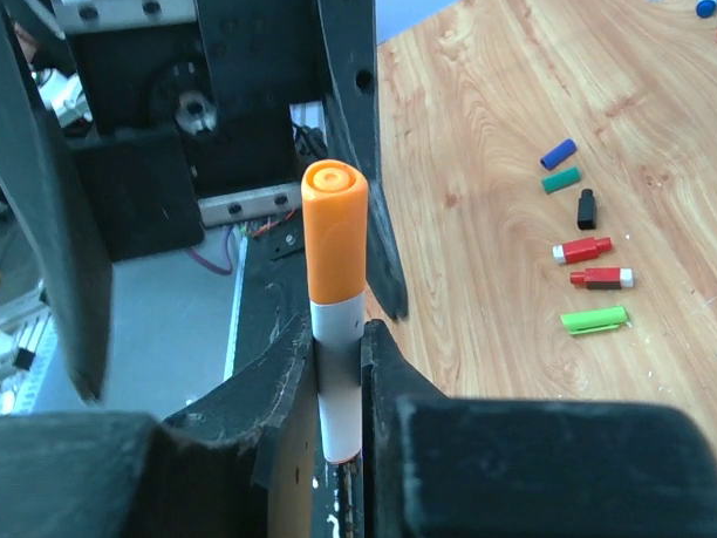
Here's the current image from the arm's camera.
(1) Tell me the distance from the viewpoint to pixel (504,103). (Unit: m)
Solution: 0.513 meters, roughly.
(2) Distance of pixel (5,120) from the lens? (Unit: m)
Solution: It's about 0.143 meters away.
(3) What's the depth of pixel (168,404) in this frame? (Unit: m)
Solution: I'd say 0.524 meters.
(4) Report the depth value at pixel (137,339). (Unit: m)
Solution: About 0.619 meters from the camera.
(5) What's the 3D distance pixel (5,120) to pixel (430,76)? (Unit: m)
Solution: I'd say 0.533 meters.
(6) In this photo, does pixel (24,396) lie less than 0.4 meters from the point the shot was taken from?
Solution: No.
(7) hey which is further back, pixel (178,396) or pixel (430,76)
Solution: That's pixel (430,76).
